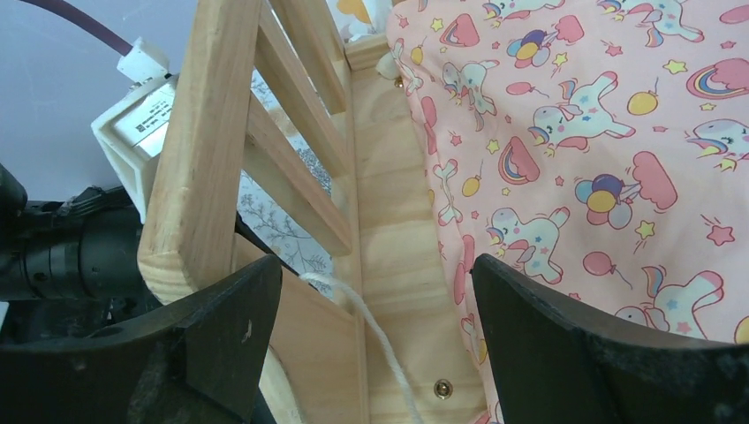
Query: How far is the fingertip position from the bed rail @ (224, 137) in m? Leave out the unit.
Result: 0.075
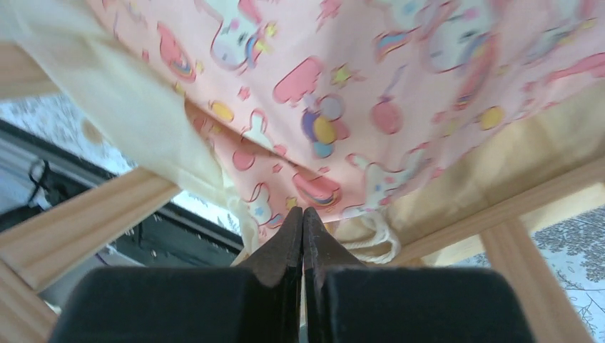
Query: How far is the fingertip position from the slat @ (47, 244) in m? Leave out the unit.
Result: 0.111
